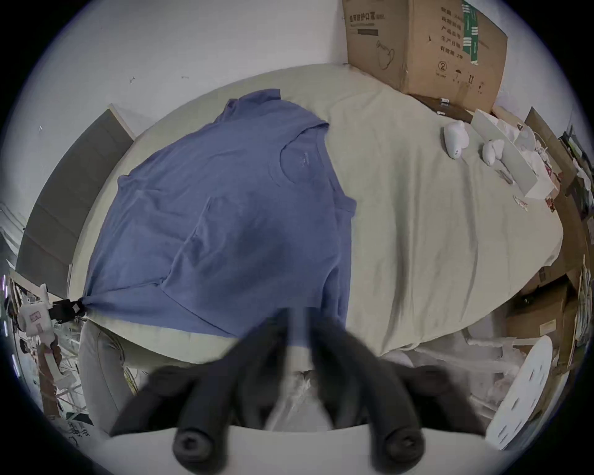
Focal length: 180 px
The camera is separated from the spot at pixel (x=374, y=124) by 277 mm.
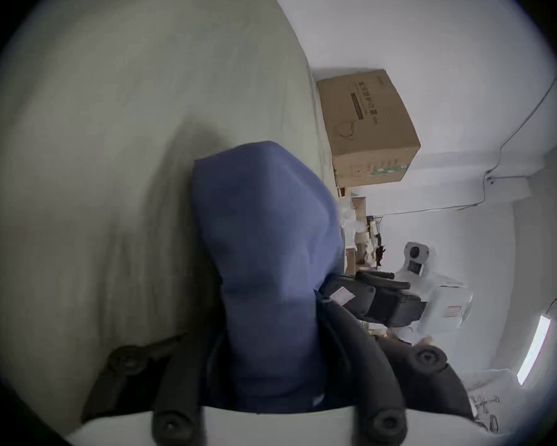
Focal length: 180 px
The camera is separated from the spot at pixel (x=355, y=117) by 804 mm.
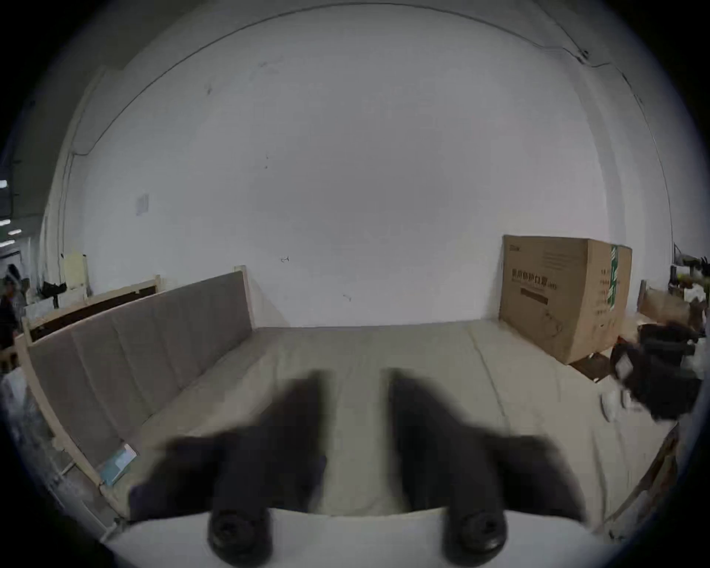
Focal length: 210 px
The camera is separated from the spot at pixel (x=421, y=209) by 1013 mm.
